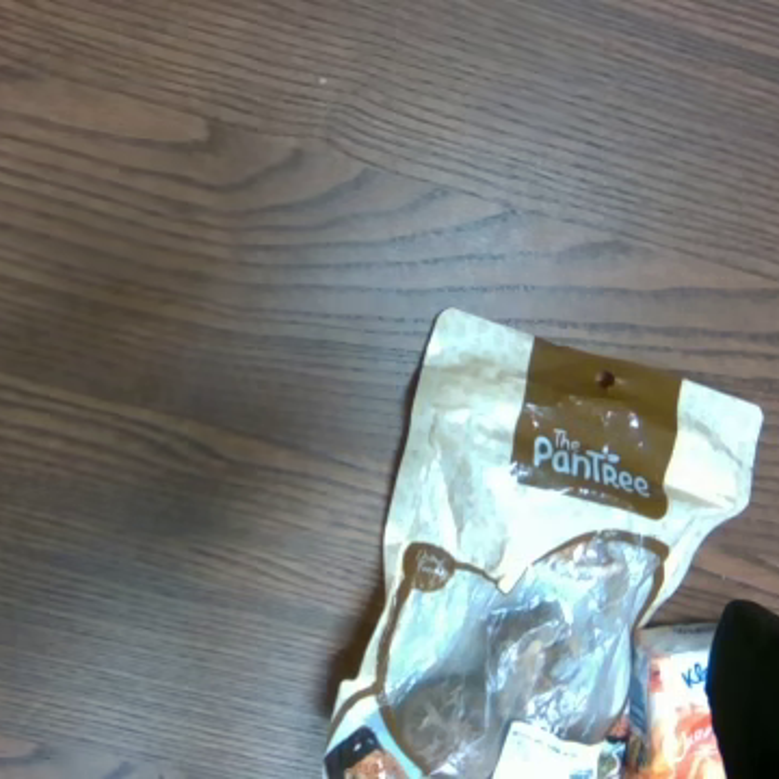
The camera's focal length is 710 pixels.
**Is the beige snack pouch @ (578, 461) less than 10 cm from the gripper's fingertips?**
No

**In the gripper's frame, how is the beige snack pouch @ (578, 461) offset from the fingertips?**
Right by 10.2 cm, down by 8.0 cm, forward by 17.6 cm

